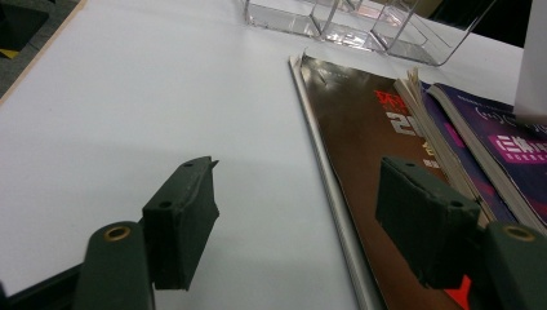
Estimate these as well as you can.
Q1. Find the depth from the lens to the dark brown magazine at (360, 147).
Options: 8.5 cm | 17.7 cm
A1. 17.7 cm

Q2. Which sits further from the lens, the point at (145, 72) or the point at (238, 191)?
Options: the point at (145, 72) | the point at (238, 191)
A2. the point at (145, 72)

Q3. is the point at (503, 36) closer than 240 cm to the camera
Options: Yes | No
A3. Yes

